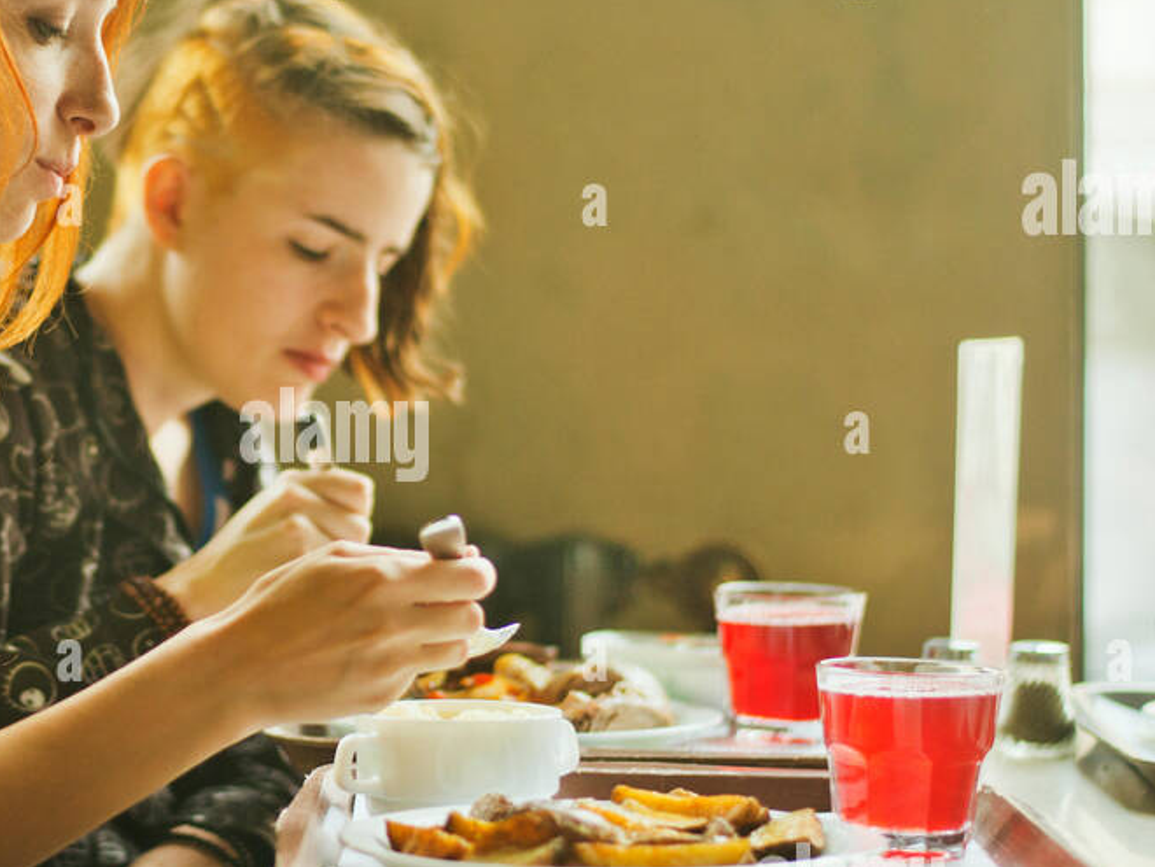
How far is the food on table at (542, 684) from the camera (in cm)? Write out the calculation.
Edge pixels: (427, 674), (673, 724)
Actual size ≈ 23.4 cm
Apparent size = √((673 − 427)² + (724 − 674)²) = 251 px
Focal length ≈ 1680 px
Depth = focal length × actual size ÷ apparent size = 1680 × 23.4 ÷ 251 = 156.6 cm
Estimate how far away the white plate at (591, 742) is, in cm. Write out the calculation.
Edge pixels: (351, 730), (726, 717)
Actual size ≈ 32.1 cm
Apparent size = √((726 − 351)² + (730 − 717)²) = 375 px
Depth = focal length × actual size ÷ apparent size = 1680 × 32.1 ÷ 375 = 143.8 cm
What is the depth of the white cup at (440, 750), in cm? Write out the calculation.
Edge pixels: (333, 760), (578, 740)
Actual size ≈ 15.6 cm
Apparent size = √((578 − 333)² + (760 − 740)²) = 246 px
Depth = focal length × actual size ÷ apparent size = 1680 × 15.6 ÷ 246 = 106.5 cm
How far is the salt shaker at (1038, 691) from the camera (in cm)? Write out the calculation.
Edge pixels: (1038, 639), (1038, 756)
Actual size ≈ 10.1 cm
Apparent size = 756 − 639 = 117 px
Depth = focal length × actual size ÷ apparent size = 1680 × 10.1 ÷ 117 = 145.0 cm
